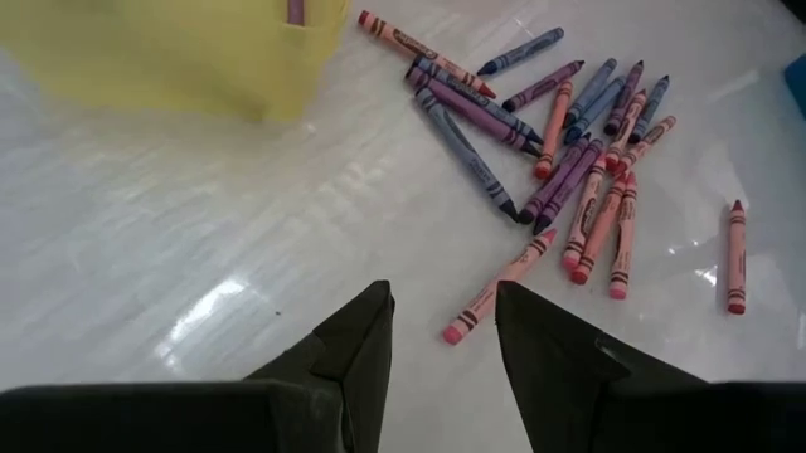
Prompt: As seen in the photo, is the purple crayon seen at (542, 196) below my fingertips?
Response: No.

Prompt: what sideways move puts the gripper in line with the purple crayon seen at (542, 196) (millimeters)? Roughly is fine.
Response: 69 mm right.

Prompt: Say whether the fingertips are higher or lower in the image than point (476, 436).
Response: Higher.

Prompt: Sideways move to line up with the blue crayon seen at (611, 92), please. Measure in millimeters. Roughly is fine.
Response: 137 mm right.

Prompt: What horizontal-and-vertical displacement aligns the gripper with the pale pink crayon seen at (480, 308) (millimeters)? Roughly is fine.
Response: 26 mm right, 49 mm down.

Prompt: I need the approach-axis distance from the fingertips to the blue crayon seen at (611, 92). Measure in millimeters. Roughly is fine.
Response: Around 211 mm.

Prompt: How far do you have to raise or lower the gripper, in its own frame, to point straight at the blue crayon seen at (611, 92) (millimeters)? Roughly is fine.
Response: 49 mm up.

